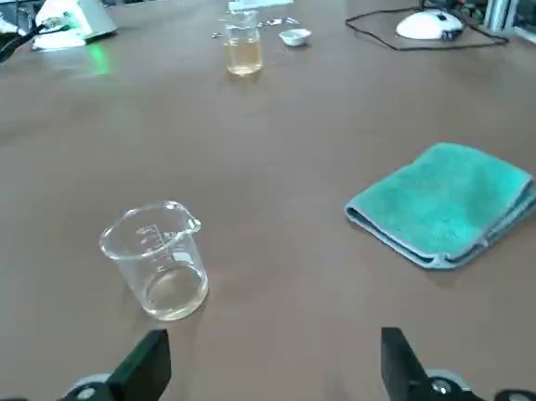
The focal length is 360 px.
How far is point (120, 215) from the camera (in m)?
0.376
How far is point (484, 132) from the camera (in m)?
0.443
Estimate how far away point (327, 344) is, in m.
0.244
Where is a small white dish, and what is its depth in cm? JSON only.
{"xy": [294, 37], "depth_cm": 78.4}
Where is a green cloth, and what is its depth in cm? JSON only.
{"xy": [440, 209], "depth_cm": 31.8}
